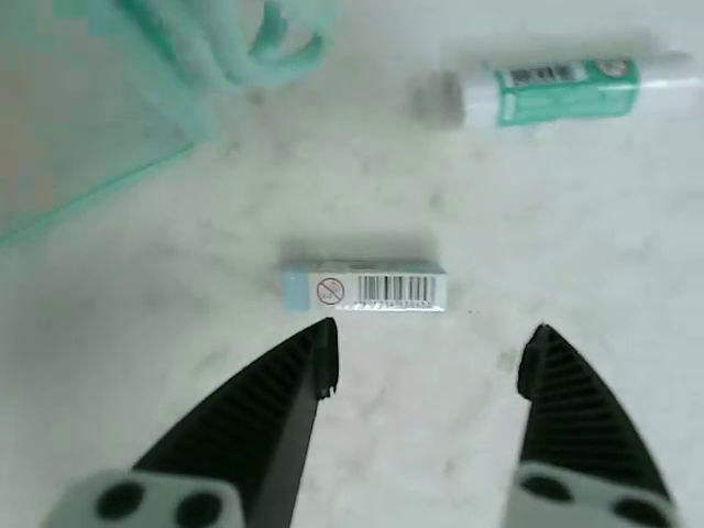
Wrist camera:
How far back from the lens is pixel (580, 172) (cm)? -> 20.5 cm
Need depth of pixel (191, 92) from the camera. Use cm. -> 18.3 cm
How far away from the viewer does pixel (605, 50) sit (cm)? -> 19.7 cm
